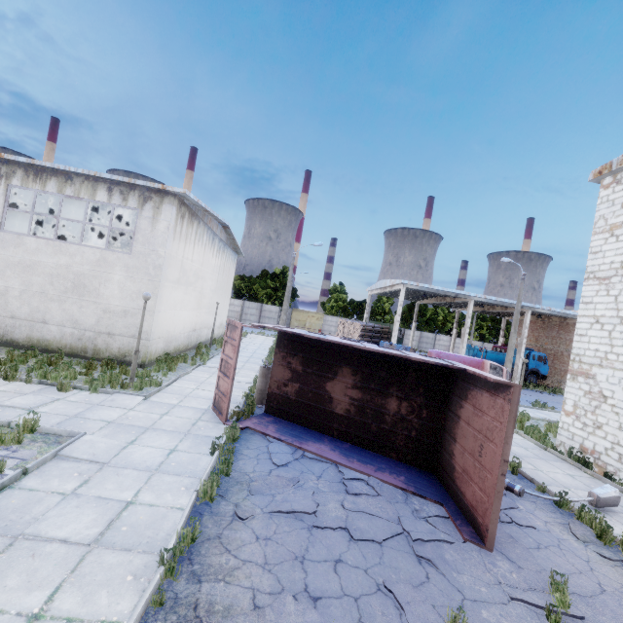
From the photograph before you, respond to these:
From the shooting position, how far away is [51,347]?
13.7 metres

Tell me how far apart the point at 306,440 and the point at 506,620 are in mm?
5461

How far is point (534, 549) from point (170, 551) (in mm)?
6640

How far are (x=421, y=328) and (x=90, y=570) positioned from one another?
59.4 meters

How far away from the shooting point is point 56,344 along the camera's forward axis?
538 inches

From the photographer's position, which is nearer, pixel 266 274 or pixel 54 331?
pixel 54 331

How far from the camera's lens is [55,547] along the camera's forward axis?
4.28m

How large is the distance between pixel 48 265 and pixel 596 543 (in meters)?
20.1

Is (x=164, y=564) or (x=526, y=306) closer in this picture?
(x=164, y=564)

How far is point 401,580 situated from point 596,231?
47.4 ft

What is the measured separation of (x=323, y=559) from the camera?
4891mm

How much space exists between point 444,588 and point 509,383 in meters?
3.45

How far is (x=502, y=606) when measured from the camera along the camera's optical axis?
15.0 ft

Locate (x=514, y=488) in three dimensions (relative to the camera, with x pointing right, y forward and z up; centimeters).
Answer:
(524, 805, -456)

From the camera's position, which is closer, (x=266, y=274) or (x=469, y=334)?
(x=266, y=274)

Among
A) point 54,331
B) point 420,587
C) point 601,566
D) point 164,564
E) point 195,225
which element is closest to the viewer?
point 164,564

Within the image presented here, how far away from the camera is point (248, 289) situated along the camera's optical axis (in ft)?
167

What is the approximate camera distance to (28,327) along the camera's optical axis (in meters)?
13.6

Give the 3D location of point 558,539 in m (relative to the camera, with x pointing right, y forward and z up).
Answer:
(5.14, 6.49, -4.75)

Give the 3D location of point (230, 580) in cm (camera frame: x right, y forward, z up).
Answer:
(-110, 423, -366)

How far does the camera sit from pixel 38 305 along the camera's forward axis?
13.6 m

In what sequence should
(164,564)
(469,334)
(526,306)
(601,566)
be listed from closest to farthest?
(164,564), (601,566), (526,306), (469,334)

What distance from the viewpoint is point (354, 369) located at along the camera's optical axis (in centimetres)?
938
